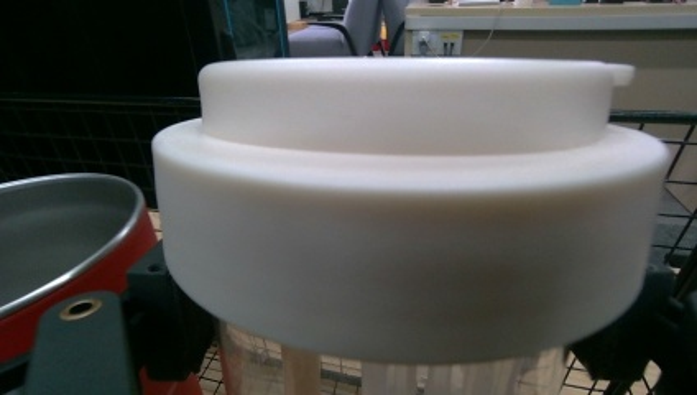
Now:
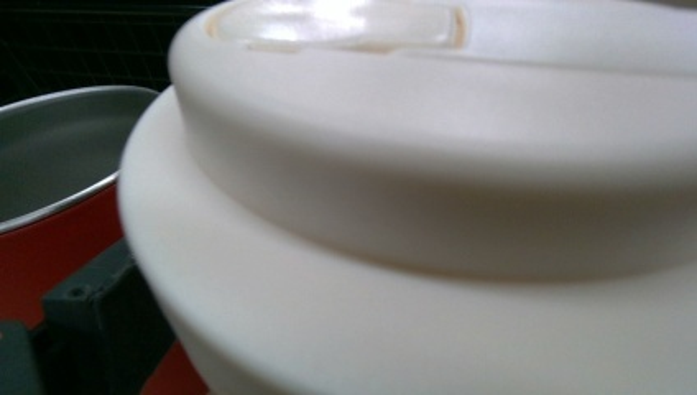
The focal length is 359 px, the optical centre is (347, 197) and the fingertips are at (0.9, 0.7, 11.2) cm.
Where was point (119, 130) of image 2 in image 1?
[100, 218]
